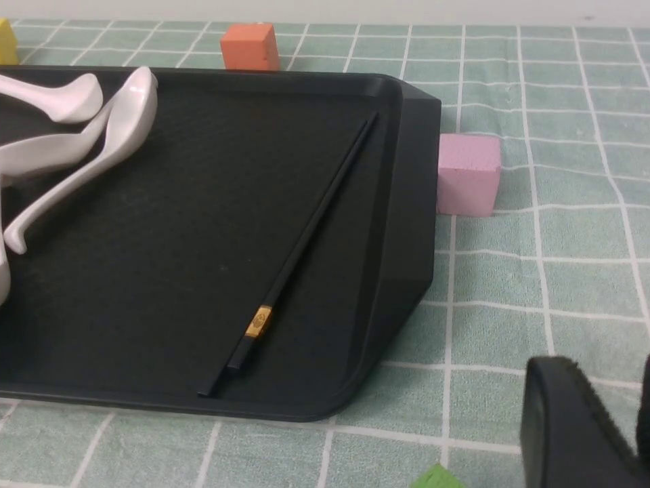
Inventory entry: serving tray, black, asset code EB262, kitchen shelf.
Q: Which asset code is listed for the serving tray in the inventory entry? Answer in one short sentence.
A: The asset code is EB262.
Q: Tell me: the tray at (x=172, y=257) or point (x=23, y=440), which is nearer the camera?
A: point (x=23, y=440)
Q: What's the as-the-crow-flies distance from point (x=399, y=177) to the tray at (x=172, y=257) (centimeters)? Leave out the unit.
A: 12.7
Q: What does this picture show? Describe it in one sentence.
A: A black tray holding white spoons and black chopsticks sits on a green checked cloth, with a few colored blocks around it and part of a dark gripper at the lower right.
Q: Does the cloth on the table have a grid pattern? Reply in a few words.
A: Yes, it does.
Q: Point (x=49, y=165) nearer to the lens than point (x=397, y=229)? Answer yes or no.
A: no
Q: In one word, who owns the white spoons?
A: Unknown
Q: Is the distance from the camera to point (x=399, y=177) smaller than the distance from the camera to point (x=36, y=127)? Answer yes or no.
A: yes
